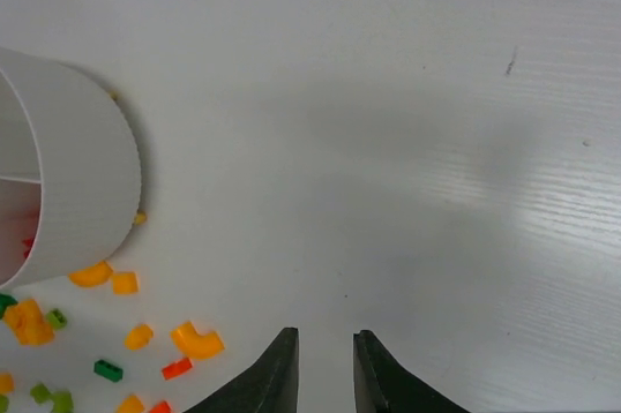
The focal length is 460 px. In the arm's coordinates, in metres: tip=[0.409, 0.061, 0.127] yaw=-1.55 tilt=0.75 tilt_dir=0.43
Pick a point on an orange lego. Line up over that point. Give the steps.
Orange lego: pixel (139, 336)
Going straight down, the gripper lands at: (407, 269)
Gap right in the image: about -0.202 m
Gap up in the image: about -0.061 m
Image right, in the arm's axes = (cos(yaw), sin(yaw)) = (cos(-1.55), sin(-1.55)) = (0.021, -1.000)
Image up, in the arm's axes = (-sin(yaw), cos(yaw)) = (1.000, 0.021)
Move = gap right * image right + gap up * image up = -0.202 * (0.021, -1.000) + (-0.061) * (1.000, 0.021) = (-0.065, 0.201) m
Goal = tip + move = (0.409, 0.061) + (-0.065, 0.201) = (0.344, 0.262) m
Distance to move = sqrt((-0.065)^2 + 0.201^2) = 0.211 m
Lined up to begin with (within 0.02 m)? 0.211 >= 0.02, so no
